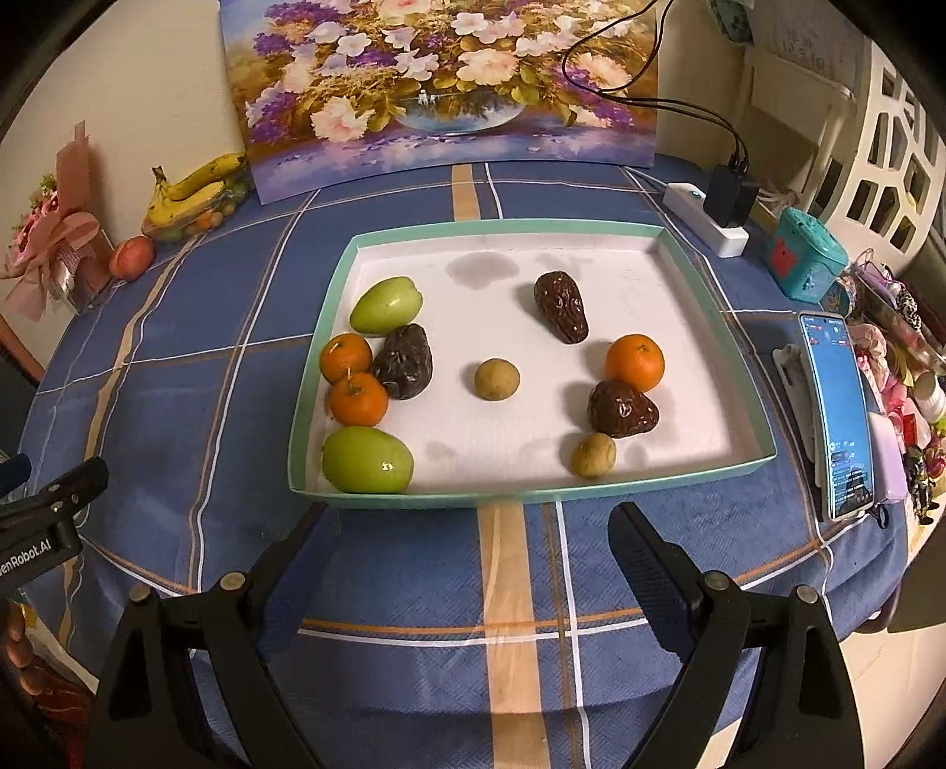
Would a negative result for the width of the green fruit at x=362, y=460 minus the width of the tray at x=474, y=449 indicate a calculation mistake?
no
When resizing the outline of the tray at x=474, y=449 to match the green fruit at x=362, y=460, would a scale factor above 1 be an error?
yes
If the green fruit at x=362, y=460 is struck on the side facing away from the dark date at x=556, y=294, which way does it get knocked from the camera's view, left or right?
right
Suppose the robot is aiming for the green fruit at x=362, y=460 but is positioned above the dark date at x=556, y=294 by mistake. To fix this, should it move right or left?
left
